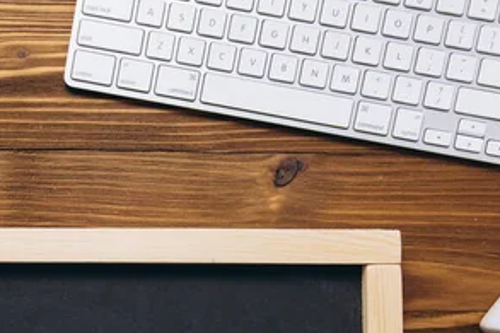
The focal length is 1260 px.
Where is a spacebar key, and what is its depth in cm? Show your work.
Position in the image: (277, 101)
Edges: (205, 87), (352, 113)
Apparent size = √((352 − 205)² + (113 − 87)²) = 149 px
Real size ≈ 9.2 cm
Depth = focal length × real size ÷ apparent size = 1260 × 9.2 ÷ 149 = 77.8 cm
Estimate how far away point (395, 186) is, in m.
0.787
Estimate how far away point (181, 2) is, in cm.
77.9
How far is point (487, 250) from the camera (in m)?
0.787
